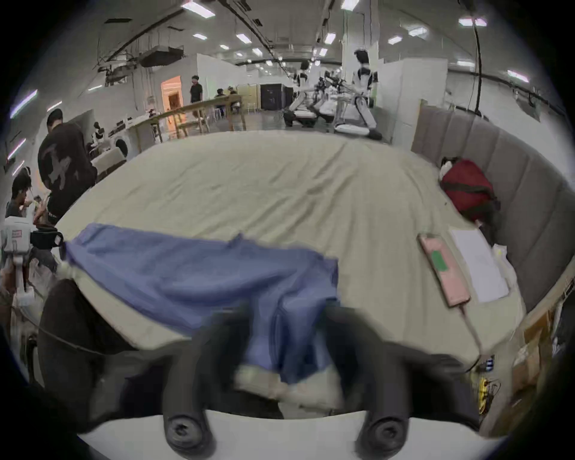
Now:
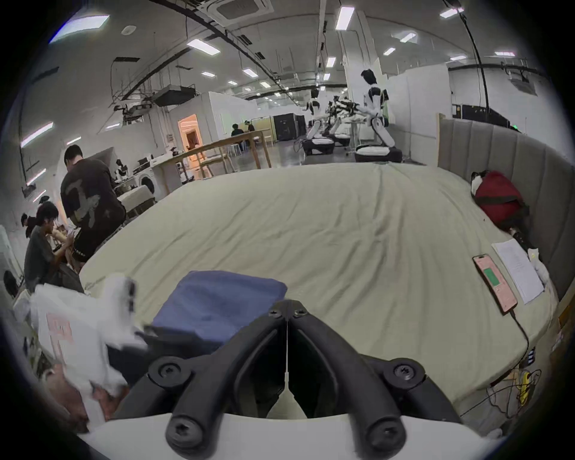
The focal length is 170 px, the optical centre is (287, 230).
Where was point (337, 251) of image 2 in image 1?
[262, 203]
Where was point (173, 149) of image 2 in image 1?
[151, 111]
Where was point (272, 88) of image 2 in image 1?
[265, 56]
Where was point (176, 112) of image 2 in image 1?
[161, 73]
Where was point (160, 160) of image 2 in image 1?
[136, 121]
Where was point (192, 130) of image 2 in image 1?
[175, 92]
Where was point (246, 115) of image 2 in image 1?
[233, 81]
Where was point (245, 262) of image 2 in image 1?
[178, 209]
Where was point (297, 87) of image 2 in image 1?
[291, 58]
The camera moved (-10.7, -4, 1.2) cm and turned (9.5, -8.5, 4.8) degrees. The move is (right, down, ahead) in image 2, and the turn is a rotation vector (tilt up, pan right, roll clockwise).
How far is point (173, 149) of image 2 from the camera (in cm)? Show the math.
In image 1: (151, 111)
Lens distortion: too large to triangulate
Depth by eye ≈ 317.8 cm
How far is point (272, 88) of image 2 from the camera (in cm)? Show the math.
In image 1: (265, 56)
Lens distortion: too large to triangulate
Depth by eye ≈ 614.4 cm
